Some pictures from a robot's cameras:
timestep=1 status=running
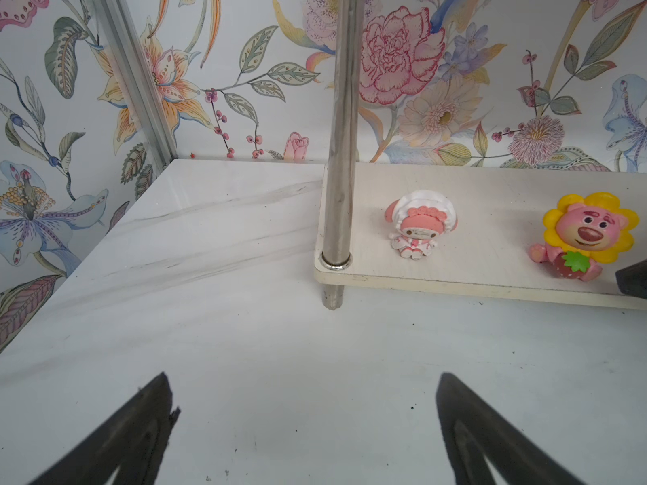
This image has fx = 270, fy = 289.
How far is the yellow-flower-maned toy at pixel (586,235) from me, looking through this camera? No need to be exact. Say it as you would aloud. twenty-three centimetres
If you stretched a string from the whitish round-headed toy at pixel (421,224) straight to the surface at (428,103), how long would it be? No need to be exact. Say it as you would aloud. thirty-six centimetres
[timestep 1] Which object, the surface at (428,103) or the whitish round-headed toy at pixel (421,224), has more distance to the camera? the surface at (428,103)
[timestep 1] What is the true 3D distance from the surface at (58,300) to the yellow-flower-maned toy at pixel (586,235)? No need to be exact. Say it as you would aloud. fifty-two centimetres
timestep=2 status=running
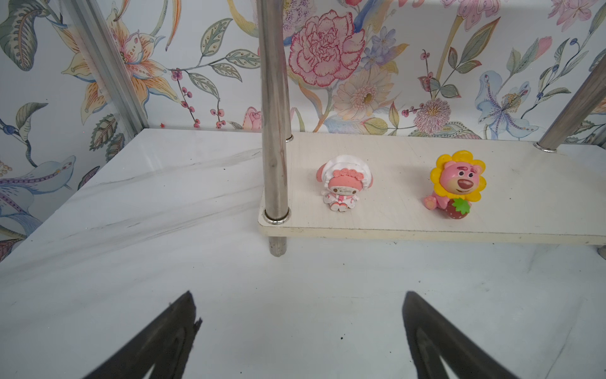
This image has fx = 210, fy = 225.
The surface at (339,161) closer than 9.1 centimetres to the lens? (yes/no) no
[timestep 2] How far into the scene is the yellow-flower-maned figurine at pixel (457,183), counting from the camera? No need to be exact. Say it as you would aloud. twenty-two centimetres
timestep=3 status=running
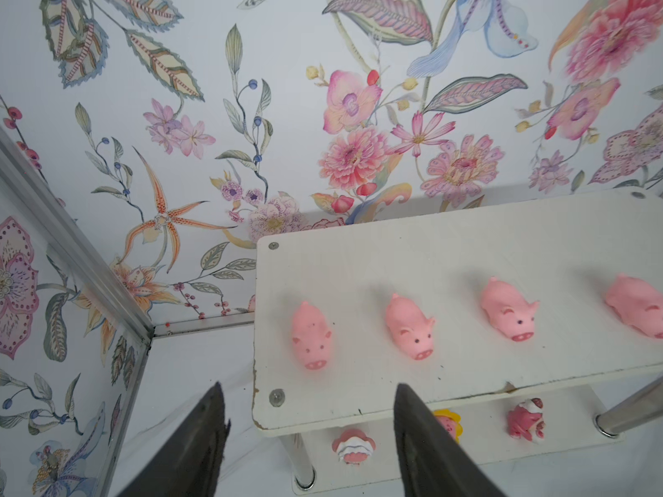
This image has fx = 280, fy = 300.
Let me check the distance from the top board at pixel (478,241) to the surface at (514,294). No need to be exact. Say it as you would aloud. nine centimetres
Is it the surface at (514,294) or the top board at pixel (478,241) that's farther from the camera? the top board at pixel (478,241)
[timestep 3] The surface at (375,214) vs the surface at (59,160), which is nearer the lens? the surface at (59,160)
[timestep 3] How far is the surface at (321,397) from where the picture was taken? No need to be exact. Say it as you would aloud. twenty-one centimetres
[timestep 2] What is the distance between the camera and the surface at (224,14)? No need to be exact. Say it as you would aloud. forty-one centimetres
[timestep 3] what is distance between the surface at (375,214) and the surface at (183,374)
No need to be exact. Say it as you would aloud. fifty-one centimetres
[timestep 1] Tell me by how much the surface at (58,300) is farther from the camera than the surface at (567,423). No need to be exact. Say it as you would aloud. six centimetres
